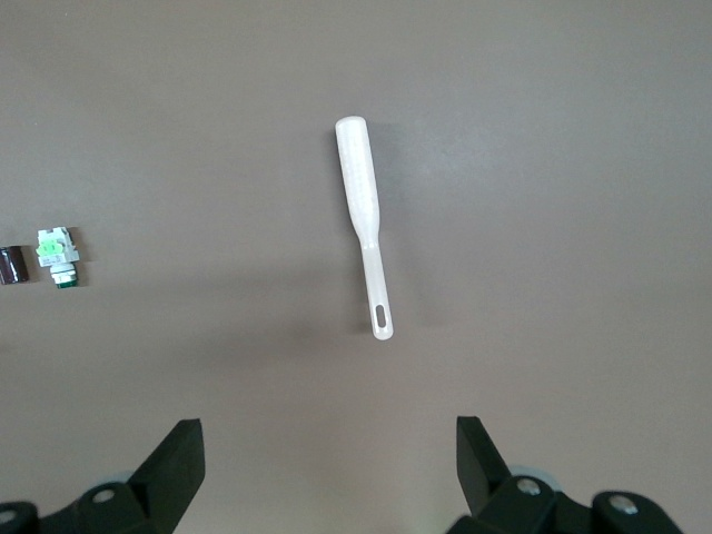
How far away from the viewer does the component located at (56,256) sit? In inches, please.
Somewhere near 22.8 inches.

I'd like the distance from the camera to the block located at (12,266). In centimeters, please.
It's 59.5 centimeters away.

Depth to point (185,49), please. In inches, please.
It's 21.8 inches away.

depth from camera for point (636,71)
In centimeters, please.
It's about 53.9 centimeters away.

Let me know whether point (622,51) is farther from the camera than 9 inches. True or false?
true

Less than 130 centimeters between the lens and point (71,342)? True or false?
true

